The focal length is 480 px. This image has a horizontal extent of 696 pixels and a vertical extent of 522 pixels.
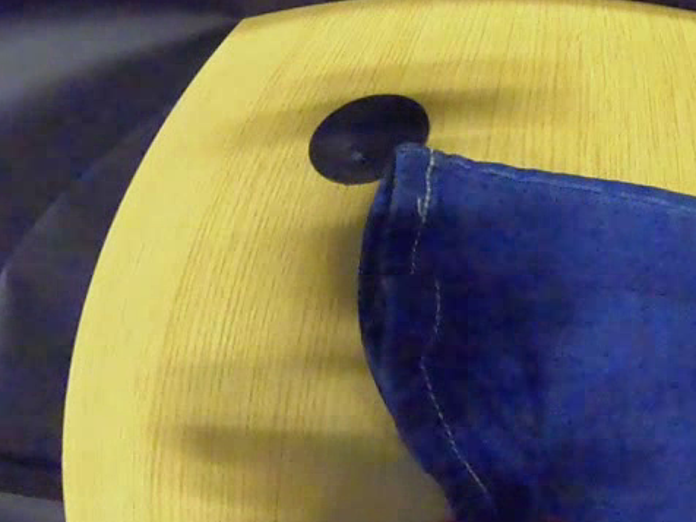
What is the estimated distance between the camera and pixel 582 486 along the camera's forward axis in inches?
4.52

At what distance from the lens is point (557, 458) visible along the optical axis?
12.3cm

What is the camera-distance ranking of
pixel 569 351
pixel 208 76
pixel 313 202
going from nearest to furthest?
pixel 569 351 < pixel 313 202 < pixel 208 76

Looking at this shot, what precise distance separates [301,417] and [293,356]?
0.084ft

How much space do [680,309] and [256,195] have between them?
0.604 ft

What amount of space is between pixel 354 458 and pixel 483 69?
0.201 meters

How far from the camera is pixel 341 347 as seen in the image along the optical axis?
0.165 m

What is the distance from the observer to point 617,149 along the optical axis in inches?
6.50

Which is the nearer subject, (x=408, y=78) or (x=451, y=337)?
(x=451, y=337)

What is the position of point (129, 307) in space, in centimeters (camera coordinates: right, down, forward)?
(-10.8, 2.1, 21.0)

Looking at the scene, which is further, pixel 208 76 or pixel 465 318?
pixel 208 76

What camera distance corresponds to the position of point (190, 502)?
16.0 centimetres

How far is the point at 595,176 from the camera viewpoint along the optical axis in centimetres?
16.4

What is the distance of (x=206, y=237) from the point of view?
0.211 meters

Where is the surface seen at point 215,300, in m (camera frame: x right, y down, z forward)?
(-0.057, 0.017, 0.194)

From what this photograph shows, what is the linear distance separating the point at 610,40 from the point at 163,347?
10.71 inches

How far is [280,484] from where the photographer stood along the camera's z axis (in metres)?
0.152

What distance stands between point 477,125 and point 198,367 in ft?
0.536

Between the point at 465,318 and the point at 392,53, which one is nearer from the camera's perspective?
the point at 465,318

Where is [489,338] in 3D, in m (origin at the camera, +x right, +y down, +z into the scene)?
(0.047, 0.029, 0.149)

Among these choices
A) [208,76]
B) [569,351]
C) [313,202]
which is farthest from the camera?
[208,76]

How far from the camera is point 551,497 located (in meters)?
0.116

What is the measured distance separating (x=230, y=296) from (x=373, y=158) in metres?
0.088
